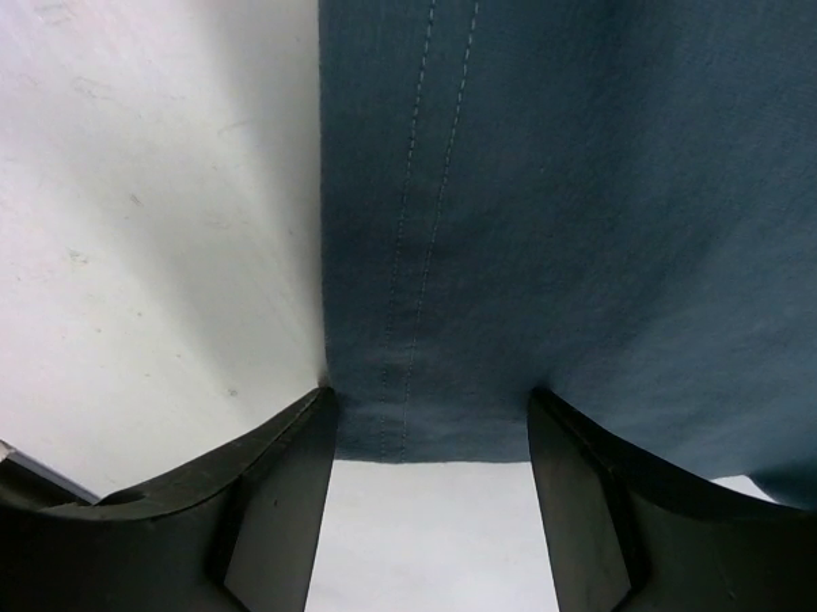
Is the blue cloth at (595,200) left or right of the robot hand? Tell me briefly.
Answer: That's right.
